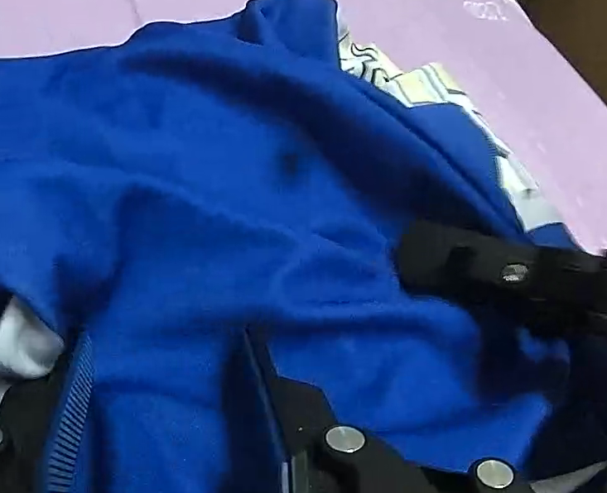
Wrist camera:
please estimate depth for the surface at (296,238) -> Seen from the camera, the surface at (296,238) lies at a depth of 13.6 cm.
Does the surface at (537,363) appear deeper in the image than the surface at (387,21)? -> no
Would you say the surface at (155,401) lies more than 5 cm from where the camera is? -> yes
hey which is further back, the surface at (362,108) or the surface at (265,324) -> Given the surface at (362,108) and the surface at (265,324), the farther one from the lens is the surface at (362,108).
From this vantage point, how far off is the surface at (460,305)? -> The camera depth at the surface at (460,305) is 14.4 cm.
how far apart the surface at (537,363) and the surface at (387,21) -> In the real scene, the surface at (537,363) and the surface at (387,21) are separated by 27.6 cm, point to point.
